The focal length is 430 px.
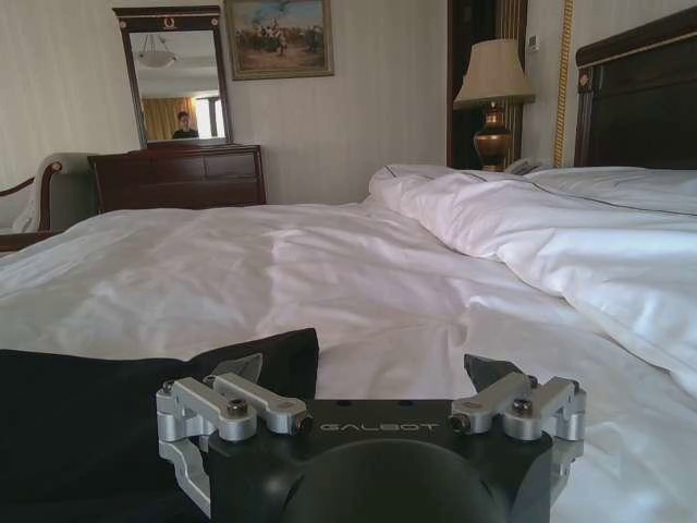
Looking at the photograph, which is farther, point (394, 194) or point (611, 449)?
point (394, 194)

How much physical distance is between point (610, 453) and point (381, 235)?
0.668 meters

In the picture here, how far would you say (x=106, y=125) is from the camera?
326.2 centimetres

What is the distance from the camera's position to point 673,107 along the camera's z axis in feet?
4.926

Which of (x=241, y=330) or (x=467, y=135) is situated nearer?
(x=241, y=330)

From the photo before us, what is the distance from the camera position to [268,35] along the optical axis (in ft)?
10.720

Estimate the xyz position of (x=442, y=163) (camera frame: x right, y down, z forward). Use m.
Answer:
(0.857, -0.878, 3.704)

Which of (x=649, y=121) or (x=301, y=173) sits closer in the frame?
(x=649, y=121)

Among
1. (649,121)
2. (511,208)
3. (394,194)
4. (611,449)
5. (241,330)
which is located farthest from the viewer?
(649,121)

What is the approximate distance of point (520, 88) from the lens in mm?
2212

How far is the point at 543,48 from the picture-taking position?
87.89 inches

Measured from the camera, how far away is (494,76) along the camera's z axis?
2.217m

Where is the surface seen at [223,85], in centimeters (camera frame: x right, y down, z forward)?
(-92.7, -138.4, 327.0)

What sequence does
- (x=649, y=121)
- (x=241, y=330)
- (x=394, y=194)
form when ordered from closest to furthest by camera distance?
1. (x=241, y=330)
2. (x=394, y=194)
3. (x=649, y=121)

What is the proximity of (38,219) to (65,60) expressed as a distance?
130.6cm

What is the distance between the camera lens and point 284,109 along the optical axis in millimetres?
3428

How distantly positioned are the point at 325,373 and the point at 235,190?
2.847 m

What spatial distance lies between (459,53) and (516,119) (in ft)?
3.922

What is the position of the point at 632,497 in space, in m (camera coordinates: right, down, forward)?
(0.165, 0.134, 0.243)

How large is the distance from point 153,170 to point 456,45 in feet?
8.218

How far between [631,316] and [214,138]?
340.0 centimetres

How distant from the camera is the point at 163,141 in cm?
331.7

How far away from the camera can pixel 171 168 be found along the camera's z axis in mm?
2978
